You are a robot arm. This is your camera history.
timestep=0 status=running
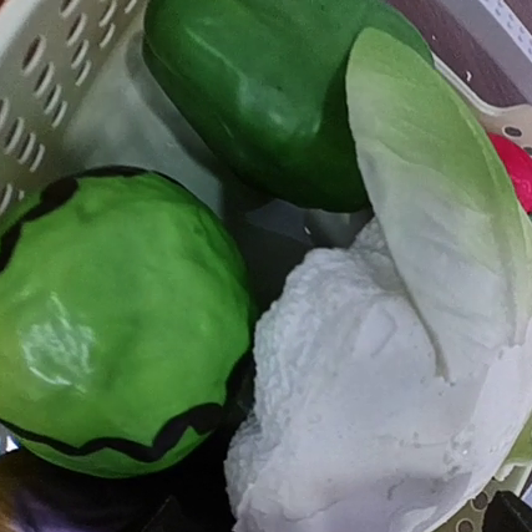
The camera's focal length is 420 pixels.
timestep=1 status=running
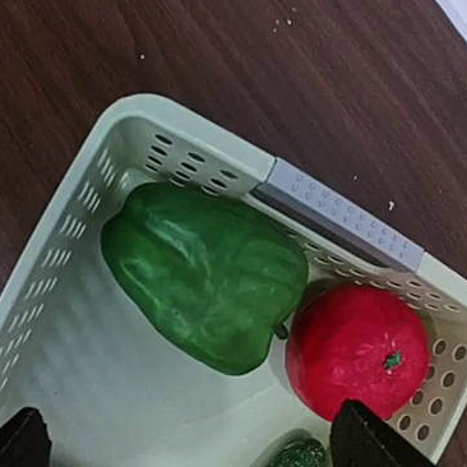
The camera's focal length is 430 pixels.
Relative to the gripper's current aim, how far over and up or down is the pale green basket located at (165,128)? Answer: 0.3 inches to the left, then 1.9 inches up
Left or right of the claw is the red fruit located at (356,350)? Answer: Right
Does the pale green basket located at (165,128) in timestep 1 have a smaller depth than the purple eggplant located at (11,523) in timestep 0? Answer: No
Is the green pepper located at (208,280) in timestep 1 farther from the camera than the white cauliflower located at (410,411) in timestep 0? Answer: Yes
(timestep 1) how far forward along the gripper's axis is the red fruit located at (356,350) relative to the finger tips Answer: 2.8 inches
